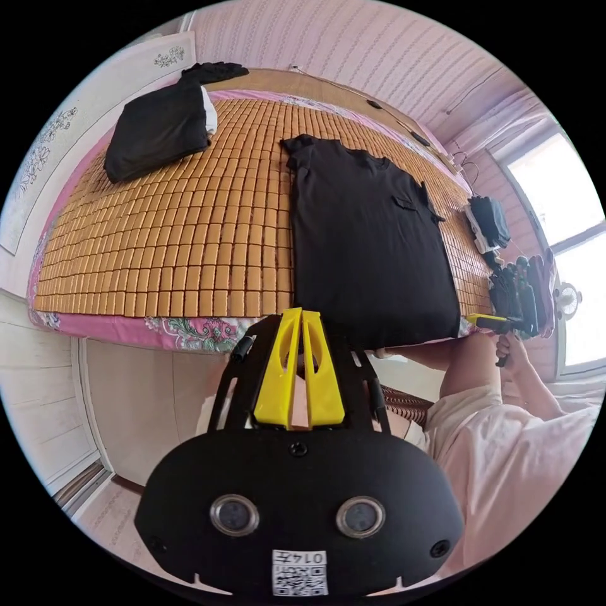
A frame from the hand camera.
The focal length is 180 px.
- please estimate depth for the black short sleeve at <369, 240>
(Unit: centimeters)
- The distance from the camera to the black short sleeve at <369, 240> is 33.0 cm.
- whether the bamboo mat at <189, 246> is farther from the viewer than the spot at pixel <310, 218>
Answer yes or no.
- no
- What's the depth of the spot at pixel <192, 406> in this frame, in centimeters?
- The z-distance from the camera to the spot at pixel <192, 406> is 62.2 cm.
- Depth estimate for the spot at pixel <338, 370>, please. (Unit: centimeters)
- In this image, the depth of the spot at pixel <338, 370> is roughly 7.8 cm.
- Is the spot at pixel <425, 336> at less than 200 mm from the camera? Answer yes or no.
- no
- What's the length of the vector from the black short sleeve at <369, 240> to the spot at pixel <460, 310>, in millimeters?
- Taking depth into account, the black short sleeve at <369, 240> and the spot at pixel <460, 310> are 357 mm apart.
